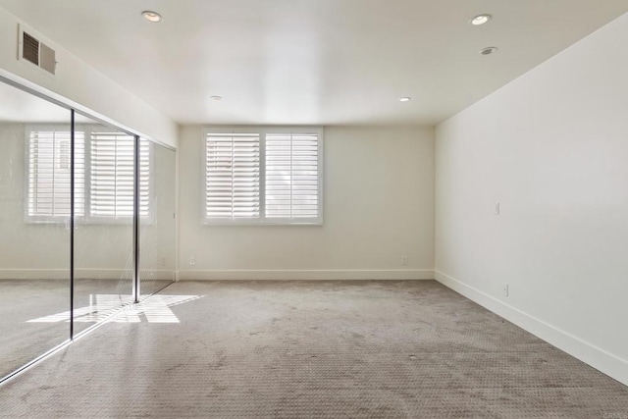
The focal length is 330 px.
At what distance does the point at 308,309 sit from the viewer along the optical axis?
12.7 ft

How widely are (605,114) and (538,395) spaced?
204 centimetres

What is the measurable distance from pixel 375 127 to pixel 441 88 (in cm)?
175

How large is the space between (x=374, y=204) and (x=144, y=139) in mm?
3459

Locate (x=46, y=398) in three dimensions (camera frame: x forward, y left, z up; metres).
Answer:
(2.07, 1.69, -1.19)

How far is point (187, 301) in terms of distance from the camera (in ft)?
13.7

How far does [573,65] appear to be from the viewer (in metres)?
2.66

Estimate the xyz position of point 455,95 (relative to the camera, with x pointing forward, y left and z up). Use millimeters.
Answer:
(3871, -1668, 1339)

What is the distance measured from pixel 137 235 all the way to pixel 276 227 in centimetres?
201

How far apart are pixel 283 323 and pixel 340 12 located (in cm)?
282

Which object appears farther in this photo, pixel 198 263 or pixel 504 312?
pixel 198 263

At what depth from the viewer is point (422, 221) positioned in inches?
212

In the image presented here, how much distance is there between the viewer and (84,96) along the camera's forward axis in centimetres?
297

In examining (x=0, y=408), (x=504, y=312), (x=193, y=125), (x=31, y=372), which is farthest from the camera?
(x=193, y=125)

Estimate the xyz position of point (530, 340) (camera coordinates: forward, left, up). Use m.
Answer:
(2.98, -1.96, -1.18)

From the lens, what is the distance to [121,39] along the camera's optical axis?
258 centimetres

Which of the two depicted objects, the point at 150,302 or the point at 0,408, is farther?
the point at 150,302

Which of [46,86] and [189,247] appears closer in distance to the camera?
[46,86]

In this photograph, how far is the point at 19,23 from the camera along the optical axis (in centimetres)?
231

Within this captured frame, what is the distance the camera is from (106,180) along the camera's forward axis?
3471 mm

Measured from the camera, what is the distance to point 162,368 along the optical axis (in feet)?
8.07

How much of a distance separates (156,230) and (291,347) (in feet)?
9.19

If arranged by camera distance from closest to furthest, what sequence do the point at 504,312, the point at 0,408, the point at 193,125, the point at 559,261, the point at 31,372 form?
1. the point at 0,408
2. the point at 31,372
3. the point at 559,261
4. the point at 504,312
5. the point at 193,125
